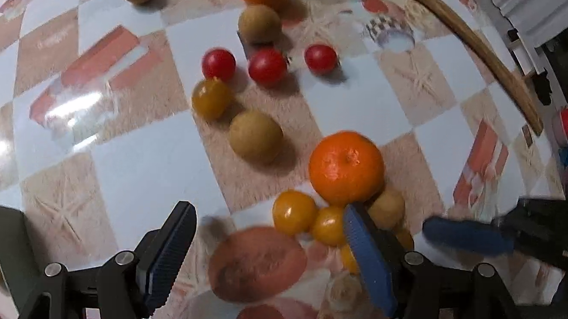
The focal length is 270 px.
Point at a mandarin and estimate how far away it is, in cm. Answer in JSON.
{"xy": [347, 167], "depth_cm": 12.0}
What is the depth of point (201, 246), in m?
0.126
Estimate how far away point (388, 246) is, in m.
0.082
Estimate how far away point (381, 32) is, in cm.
18.8
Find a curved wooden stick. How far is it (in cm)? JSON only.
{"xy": [451, 24], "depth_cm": 20.2}
